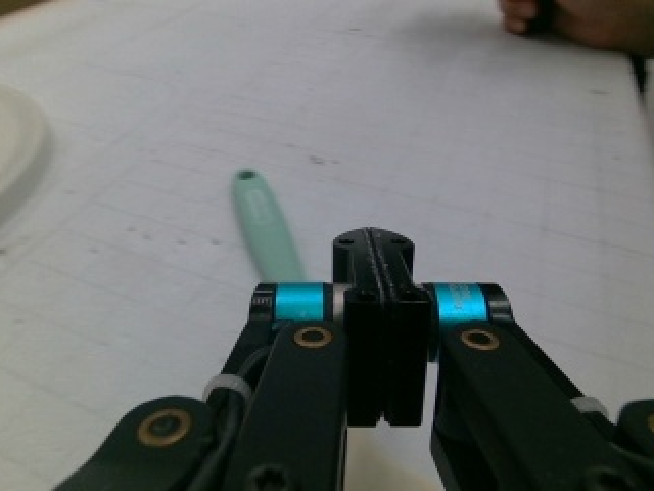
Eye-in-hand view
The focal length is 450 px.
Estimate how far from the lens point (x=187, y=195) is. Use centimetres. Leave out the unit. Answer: 21
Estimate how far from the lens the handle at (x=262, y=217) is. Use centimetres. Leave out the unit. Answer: 19
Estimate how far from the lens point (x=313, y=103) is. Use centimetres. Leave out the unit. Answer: 28
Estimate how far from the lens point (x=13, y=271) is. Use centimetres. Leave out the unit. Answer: 18
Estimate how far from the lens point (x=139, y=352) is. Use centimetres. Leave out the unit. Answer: 15
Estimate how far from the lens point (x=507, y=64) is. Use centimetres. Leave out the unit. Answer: 32
